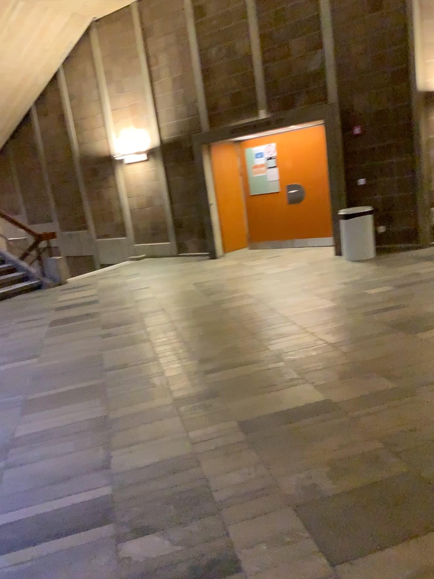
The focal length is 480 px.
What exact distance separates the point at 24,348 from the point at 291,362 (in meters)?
2.86

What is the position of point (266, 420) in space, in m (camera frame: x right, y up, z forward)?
(0.30, -0.81, 2.83)

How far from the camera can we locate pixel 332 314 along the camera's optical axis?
456 cm

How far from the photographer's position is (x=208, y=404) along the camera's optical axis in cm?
313

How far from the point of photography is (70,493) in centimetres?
240

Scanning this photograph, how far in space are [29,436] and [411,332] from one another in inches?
114

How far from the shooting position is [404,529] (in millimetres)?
1855

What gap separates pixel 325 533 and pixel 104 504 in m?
1.04

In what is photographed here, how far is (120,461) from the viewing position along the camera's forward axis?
2.62m

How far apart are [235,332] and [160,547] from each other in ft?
8.53

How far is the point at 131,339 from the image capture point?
4.68 meters

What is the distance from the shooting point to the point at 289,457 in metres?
2.43

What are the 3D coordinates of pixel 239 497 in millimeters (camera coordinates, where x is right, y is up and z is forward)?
(107, -972, 2178)

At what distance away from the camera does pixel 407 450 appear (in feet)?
7.66

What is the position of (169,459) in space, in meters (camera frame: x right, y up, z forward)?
(-0.25, -0.94, 2.57)

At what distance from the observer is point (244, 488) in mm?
2238

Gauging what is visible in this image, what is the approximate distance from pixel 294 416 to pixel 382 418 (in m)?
0.49

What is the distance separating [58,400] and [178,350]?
1087 mm
